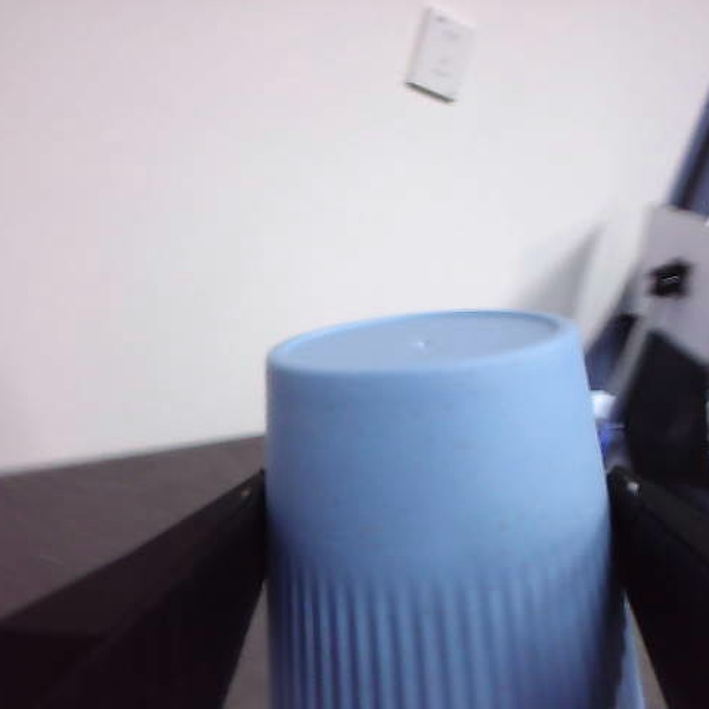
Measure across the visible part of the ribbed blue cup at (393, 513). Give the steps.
Physical size: about 5.7 cm
Endpoints: (267, 516), (610, 508)
Size in pixels = sqrt((610 - 267)^2 + (516 - 508)^2) = 343 px
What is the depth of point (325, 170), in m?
0.78
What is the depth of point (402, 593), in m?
0.09
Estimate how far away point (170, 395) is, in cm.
75.5
